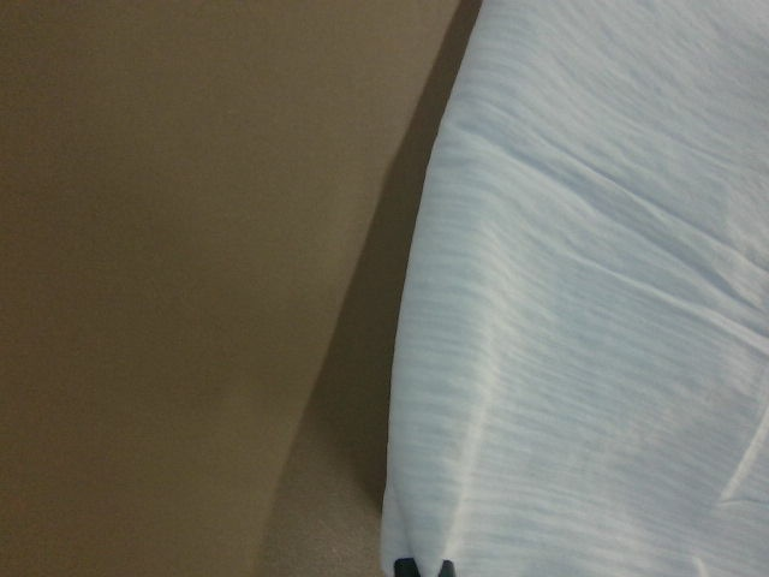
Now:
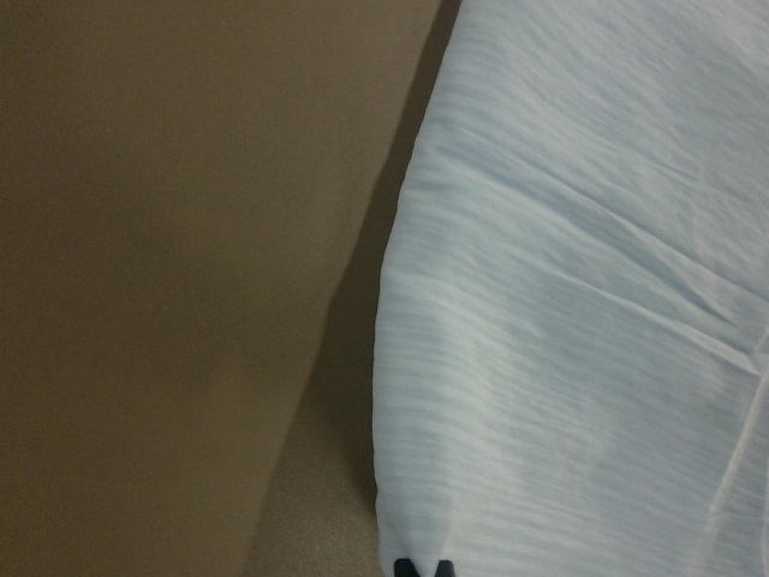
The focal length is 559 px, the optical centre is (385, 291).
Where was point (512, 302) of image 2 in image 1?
[530, 282]
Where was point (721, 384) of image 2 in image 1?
[741, 372]
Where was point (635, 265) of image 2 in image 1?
[657, 248]
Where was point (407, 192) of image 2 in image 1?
[432, 172]
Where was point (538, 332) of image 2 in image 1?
[556, 313]
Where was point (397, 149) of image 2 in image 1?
[419, 124]
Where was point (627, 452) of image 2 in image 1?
[641, 436]
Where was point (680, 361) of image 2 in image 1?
[700, 347]
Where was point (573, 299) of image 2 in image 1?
[593, 281]
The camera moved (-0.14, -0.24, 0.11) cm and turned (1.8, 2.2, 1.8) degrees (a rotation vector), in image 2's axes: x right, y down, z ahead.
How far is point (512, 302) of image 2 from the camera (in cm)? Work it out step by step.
In image 1: (530, 282)
Lens distortion: small
Without the rotation = (530, 282) rotated by (-1.8, -2.2, -1.8) degrees = (507, 295)
Disparity in y = 295 - 302 = -7 px, too small to triangulate
Depth by eye ≈ 19.5 cm
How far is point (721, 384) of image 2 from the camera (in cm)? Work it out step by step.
In image 1: (741, 372)
Lens distortion: small
Without the rotation = (741, 372) rotated by (-1.8, -2.2, -1.8) degrees = (716, 377)
Disparity in y = 377 - 384 = -7 px, too small to triangulate
Depth by eye ≈ 22.4 cm
